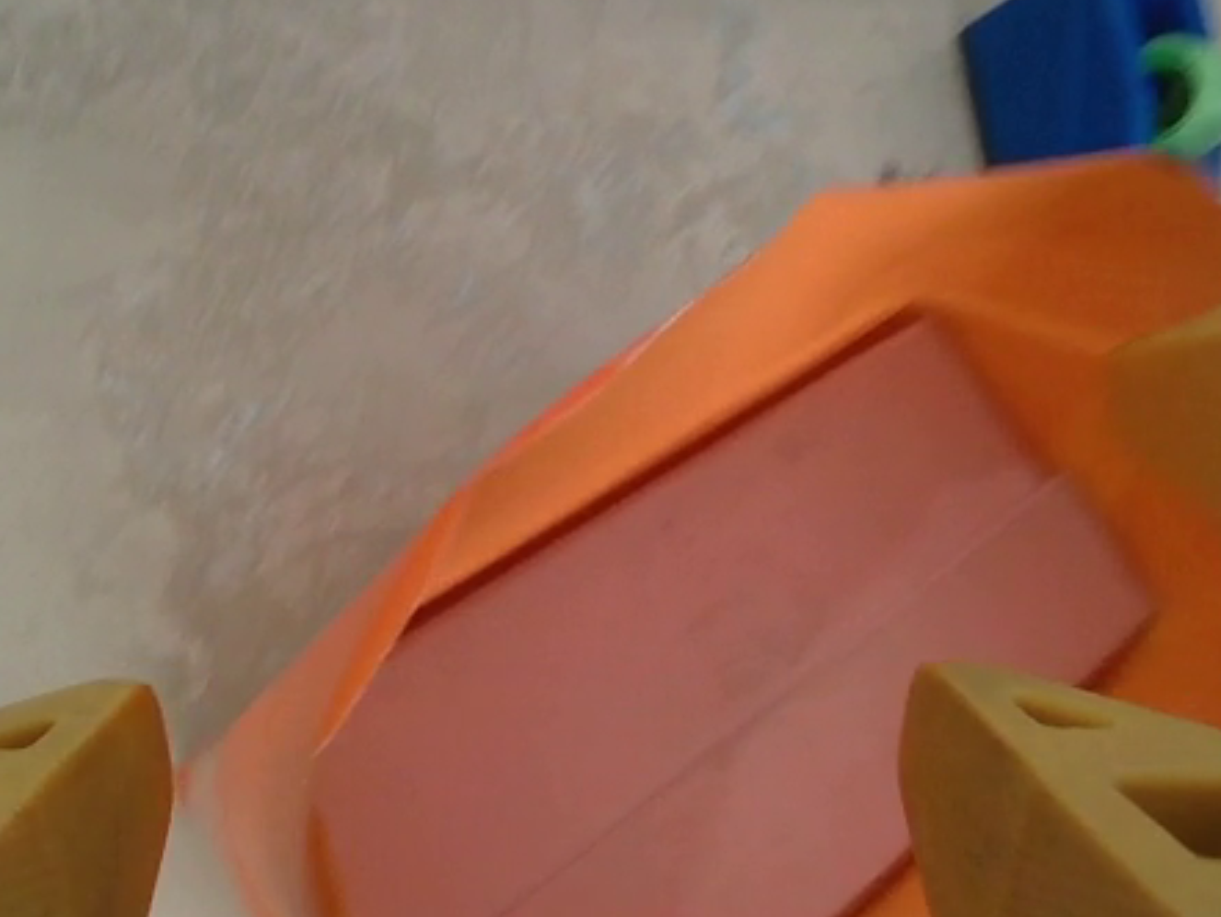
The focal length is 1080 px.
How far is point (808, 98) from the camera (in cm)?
40.5
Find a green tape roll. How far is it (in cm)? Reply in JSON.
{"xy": [1205, 81], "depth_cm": 37.2}
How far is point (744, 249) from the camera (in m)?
0.38
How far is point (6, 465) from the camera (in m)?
0.27
